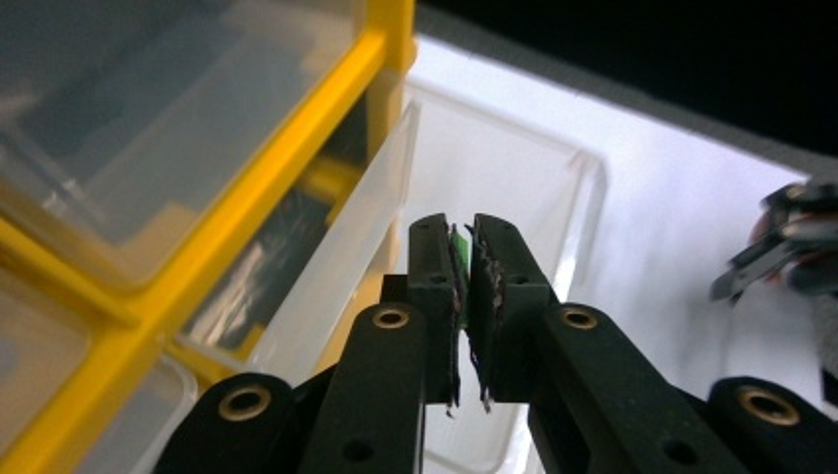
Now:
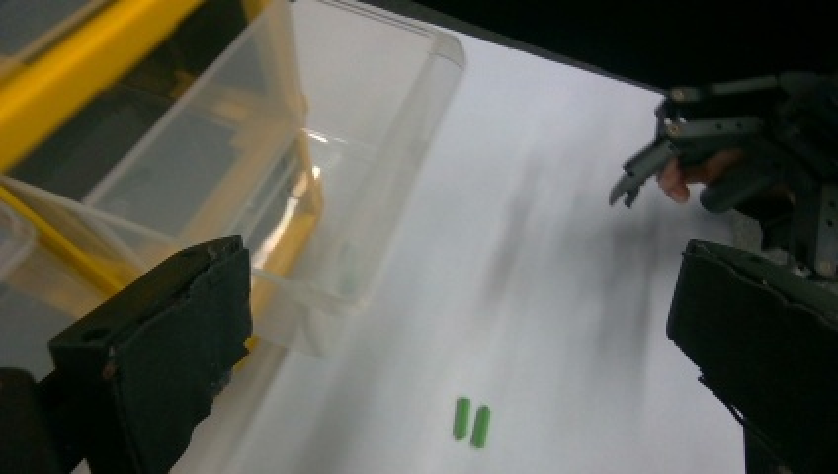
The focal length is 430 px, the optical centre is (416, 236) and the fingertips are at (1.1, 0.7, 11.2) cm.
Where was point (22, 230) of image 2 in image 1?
[188, 381]
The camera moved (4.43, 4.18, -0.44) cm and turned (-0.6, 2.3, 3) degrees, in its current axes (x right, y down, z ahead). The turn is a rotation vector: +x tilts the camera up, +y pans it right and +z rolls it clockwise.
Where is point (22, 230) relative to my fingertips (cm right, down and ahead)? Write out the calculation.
Same point in image 1: (188, 381)
Lens distortion: small
Without the rotation = (188, 381) rotated by (0.6, -2.3, -3) degrees = (174, 392)
Shift in y = 392 − 230 = 162 px
Pixels from centre = 392 − 236 = 156 px
Depth = (focal length × move down − pixels from centre × move ahead) / shift = (430 × 4.18 − 156 × (-0.44)) / 162 = (1797.4 − (-68.64)) / 162 = 1866.04 / 162 = 11.5 cm
Right of the camera ≈ -10.7 cm
Down from the camera ≈ -0.2 cm
Offset = (right, down, depth) − fingertips = (-10.7, -0.2, 11.5) − (1.1, 0.7, 11.2) = (-11.8, -0.9, 0.3) cm
Between the fingers? no
